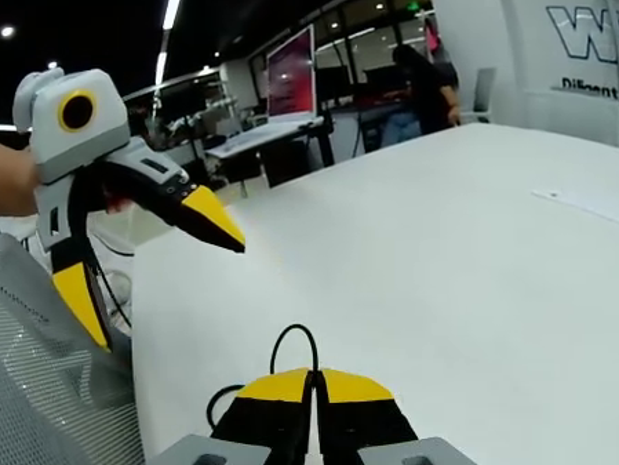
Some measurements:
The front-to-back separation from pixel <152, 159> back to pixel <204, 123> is 3.14 m.
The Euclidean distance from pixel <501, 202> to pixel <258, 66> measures 5.36 m.
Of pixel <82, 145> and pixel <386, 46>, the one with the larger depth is pixel <386, 46>.
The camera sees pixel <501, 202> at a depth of 0.37 m.
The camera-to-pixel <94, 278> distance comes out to 0.12 m.
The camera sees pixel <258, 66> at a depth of 4.66 m.
